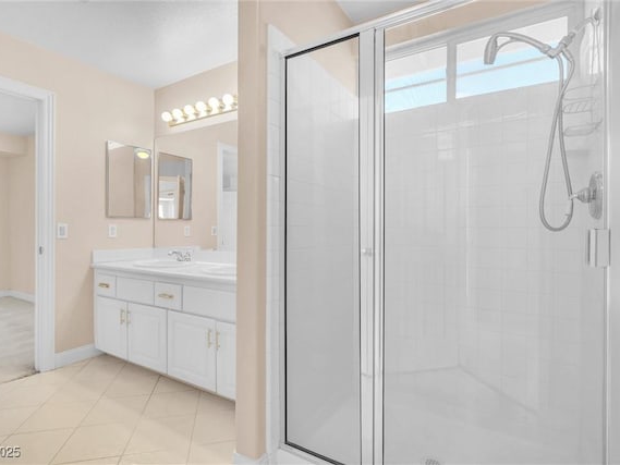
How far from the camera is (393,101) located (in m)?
1.44

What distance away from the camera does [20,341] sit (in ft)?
11.4

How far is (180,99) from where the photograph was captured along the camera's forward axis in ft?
11.0

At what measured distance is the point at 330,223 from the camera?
163cm

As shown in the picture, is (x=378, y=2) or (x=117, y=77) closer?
(x=378, y=2)

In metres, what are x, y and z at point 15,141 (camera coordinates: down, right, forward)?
(-1.33, -4.28, 5.32)

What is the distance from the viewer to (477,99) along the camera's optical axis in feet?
4.25

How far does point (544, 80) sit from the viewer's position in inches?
47.4

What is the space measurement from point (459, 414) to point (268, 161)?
1275 millimetres

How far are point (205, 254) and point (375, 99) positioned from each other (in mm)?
2061

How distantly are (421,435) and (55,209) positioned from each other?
9.62 ft

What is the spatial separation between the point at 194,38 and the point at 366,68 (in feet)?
5.62

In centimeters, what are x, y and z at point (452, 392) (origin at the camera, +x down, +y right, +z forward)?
(59, 53, 136)

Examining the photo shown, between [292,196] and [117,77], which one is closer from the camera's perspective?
[292,196]

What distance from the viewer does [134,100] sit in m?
3.40

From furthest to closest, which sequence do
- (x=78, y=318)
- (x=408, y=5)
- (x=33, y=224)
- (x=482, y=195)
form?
1. (x=33, y=224)
2. (x=78, y=318)
3. (x=408, y=5)
4. (x=482, y=195)

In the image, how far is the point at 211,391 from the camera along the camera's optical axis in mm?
2250

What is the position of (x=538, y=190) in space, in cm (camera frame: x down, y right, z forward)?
(-14, 75, 121)

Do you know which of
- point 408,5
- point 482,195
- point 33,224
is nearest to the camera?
point 482,195

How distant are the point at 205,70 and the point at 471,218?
270cm

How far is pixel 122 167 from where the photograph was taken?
3.29 meters

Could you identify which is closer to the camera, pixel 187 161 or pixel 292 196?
pixel 292 196

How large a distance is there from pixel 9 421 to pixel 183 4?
2644 millimetres
